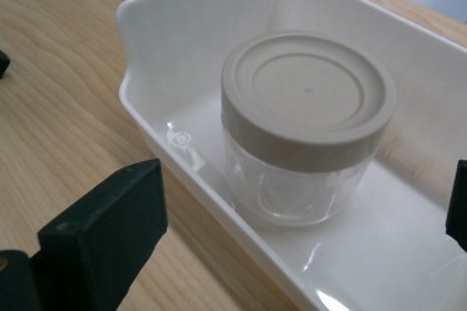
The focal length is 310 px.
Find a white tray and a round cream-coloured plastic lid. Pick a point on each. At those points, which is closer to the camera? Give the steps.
White tray: at (371, 267), depth ≈ 17.6 cm
Round cream-coloured plastic lid: at (309, 92), depth ≈ 14.0 cm
Compare the depths: 14.0 < 17.6
Answer: round cream-coloured plastic lid
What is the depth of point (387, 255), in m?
0.18
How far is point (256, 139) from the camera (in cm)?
12.3
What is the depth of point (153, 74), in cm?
19.9
